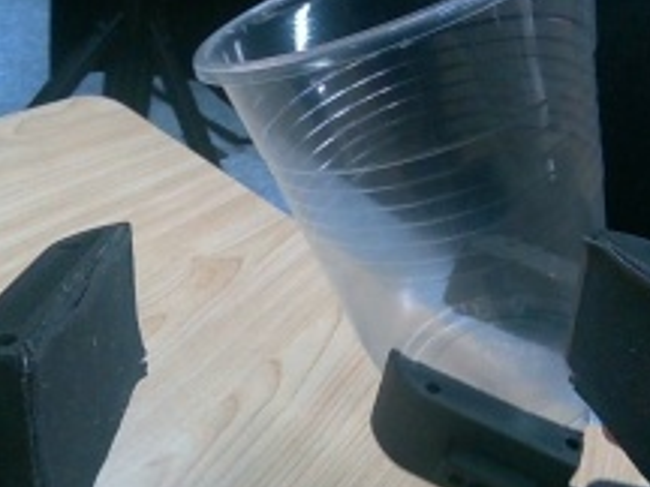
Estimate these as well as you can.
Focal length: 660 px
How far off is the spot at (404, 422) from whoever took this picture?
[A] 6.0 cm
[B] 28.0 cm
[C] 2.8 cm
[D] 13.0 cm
D
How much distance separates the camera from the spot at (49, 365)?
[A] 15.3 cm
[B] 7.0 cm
B
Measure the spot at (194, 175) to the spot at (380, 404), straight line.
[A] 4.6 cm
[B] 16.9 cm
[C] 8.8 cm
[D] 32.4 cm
D
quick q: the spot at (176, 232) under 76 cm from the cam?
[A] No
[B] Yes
B
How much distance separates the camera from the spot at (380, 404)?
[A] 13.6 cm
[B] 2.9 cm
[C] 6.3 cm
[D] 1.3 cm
A
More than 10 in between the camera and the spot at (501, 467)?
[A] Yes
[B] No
B
